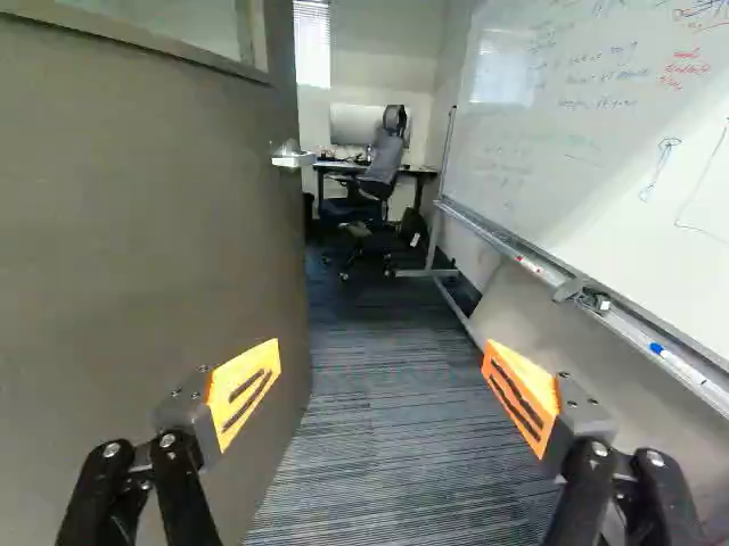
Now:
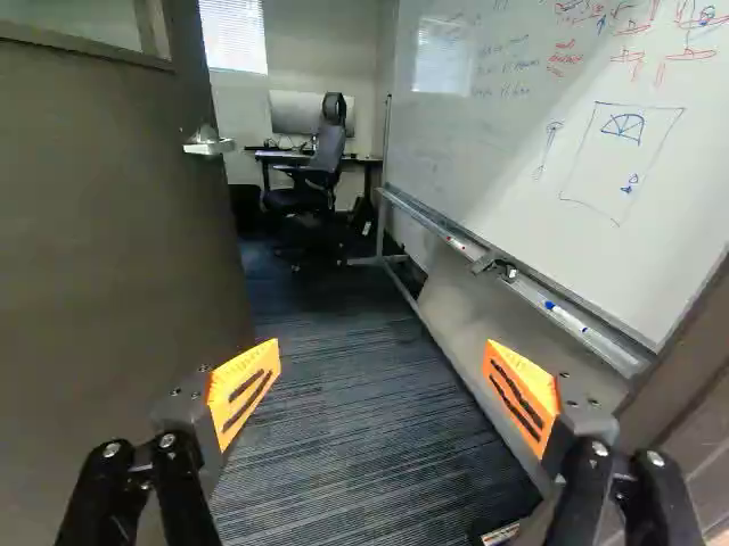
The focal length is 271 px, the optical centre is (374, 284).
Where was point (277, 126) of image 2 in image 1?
[334, 137]
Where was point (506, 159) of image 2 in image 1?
[601, 176]
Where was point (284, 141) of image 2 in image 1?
[339, 152]
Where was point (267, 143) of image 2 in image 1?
[324, 154]
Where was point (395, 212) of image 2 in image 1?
[449, 225]
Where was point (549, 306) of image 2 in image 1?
[656, 349]
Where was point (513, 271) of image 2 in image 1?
[606, 303]
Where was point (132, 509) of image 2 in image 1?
on the gripper
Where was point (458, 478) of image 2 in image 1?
[518, 527]
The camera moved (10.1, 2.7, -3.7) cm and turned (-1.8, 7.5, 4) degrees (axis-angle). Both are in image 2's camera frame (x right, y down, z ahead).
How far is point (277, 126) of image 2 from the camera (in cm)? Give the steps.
In image 1: (334, 137)
Lens distortion: small
Without the rotation = (334, 137) rotated by (1.8, -7.5, -4) degrees = (285, 126)
Parallax in x = 285 - 277 = 8 px, too small to triangulate
Estimated depth ~ 275.2 cm
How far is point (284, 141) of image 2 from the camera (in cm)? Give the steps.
In image 1: (339, 152)
Lens distortion: small
Without the rotation = (339, 152) rotated by (1.8, -7.5, -4) degrees = (291, 141)
Parallax in x = 291 - 284 = 7 px, too small to triangulate
Estimated depth ~ 289.4 cm
